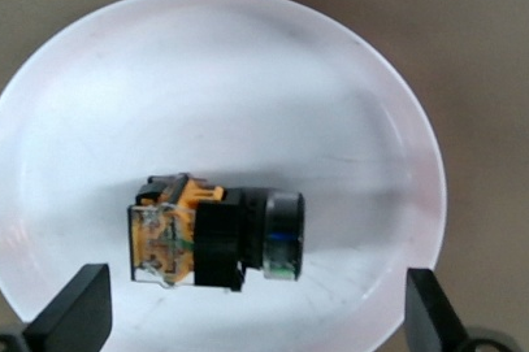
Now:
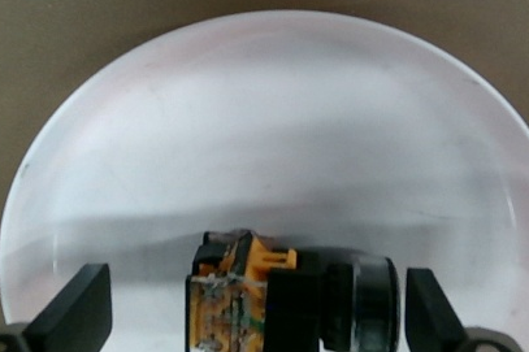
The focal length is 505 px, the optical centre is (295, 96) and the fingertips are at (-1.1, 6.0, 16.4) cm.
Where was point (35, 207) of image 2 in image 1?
[5, 155]
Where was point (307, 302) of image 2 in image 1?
[228, 226]
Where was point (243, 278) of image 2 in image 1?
[175, 206]
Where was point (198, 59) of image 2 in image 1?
[136, 29]
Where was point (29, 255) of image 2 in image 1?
[1, 196]
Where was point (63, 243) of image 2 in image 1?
[30, 187]
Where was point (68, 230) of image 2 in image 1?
[33, 175]
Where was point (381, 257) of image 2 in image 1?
[294, 192]
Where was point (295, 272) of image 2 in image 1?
[220, 202]
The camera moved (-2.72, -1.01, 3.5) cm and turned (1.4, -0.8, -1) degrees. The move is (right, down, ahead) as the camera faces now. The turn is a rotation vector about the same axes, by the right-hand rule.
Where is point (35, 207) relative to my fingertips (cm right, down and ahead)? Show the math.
Match in image 1: (5, 155)
Lens distortion: small
With the camera's turn undone = (5, 155) rotated by (-1.4, 0.8, 1) degrees = (12, 162)
Disparity in y = 162 − 207 = -45 px
Pixels from centre = 162 − 96 = 66 px
Depth = (focal length × move down − pixels from centre × move ahead) ÷ disparity = (505 × (-1.01) − 66 × 3.5) ÷ (-45) = (-510.05 − 231) ÷ (-45) = -741.05 ÷ (-45) = 16.5 cm
Right of the camera = (x − centre x) × depth ÷ focal length = (35 − 295) × 16.5 ÷ 505 = -8.5 cm
Down from the camera = (y − centre y) × depth ÷ focal length = (207 − 96) × 16.5 ÷ 505 = 3.6 cm
Offset = (right, down, depth) − fingertips = (-8.5, 3.6, 16.5) − (-1.1, 6.0, 16.4) = (-7.4, -2.4, 0.1) cm
Between the fingers? no
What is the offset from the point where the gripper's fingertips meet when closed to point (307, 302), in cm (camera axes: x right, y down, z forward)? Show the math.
Match in image 1: (228, 226)
Lens distortion: small
With the camera's turn undone = (228, 226) rotated by (-1.4, 0.8, 1) degrees = (232, 238)
Disparity in x = 232 − 307 = -75 px
Pixels from centre = 232 − 295 = -63 px
Depth = (focal length × move right − pixels from centre × move ahead) ÷ disparity = (505 × (-2.72) − (-63) × 3.5) ÷ (-75) = (-1373.6 − (-220.5)) ÷ (-75) = -1153.1 ÷ (-75) = 15.4 cm
Right of the camera = (x − centre x) × depth ÷ focal length = (307 − 295) × 15.4 ÷ 505 = 0.4 cm
Down from the camera = (y − centre y) × depth ÷ focal length = (302 − 96) × 15.4 ÷ 505 = 6.3 cm
Offset = (right, down, depth) − fingertips = (0.4, 6.3, 15.4) − (-1.1, 6.0, 16.4) = (1.5, 0.3, -1.0) cm
Between the fingers? yes
